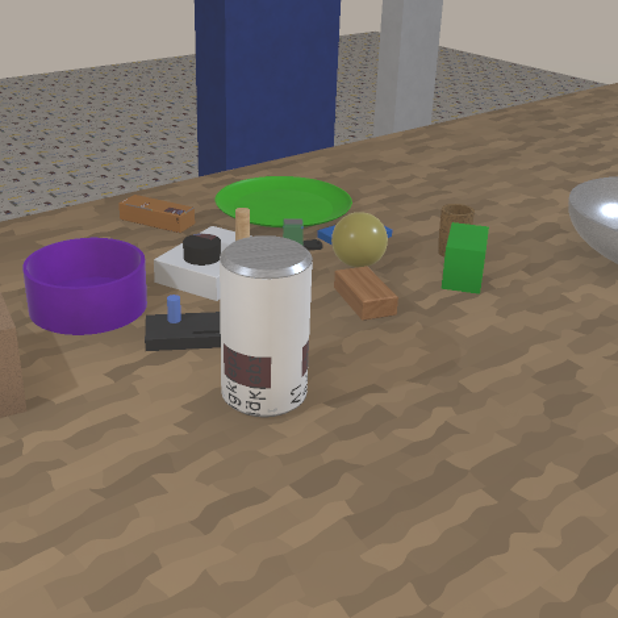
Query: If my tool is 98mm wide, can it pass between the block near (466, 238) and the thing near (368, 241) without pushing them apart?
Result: No.
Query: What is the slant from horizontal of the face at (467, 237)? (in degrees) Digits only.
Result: 0
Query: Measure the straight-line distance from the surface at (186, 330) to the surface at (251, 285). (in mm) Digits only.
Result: 158
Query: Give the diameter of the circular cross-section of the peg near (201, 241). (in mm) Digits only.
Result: 36
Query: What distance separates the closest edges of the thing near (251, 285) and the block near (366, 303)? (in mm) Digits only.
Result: 113
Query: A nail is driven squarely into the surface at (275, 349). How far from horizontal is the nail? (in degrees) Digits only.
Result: 0
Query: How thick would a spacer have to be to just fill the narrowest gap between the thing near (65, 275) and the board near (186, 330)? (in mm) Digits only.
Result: 15
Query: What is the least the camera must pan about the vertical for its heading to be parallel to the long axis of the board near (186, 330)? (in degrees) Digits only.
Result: 80
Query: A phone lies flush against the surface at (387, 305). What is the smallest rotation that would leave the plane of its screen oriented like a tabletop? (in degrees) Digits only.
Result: 89
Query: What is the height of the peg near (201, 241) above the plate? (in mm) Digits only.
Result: 17
